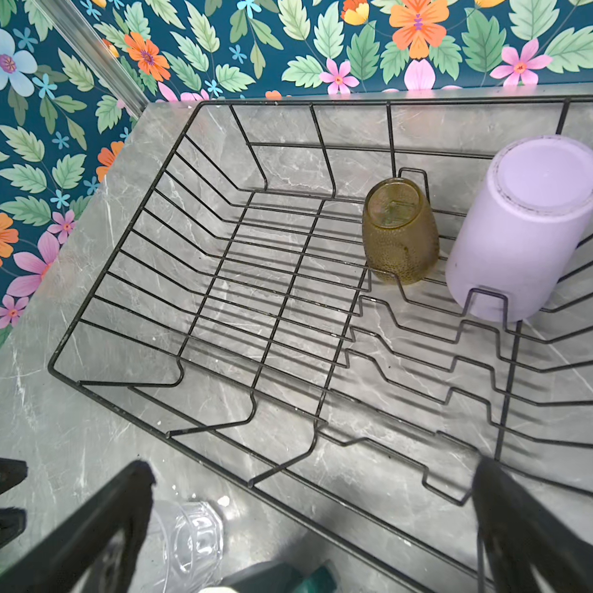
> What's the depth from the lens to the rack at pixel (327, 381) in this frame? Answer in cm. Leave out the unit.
34.0
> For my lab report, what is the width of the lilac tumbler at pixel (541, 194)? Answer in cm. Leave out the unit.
6.7
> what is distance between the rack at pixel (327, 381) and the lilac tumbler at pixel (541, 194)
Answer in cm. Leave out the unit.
23.4
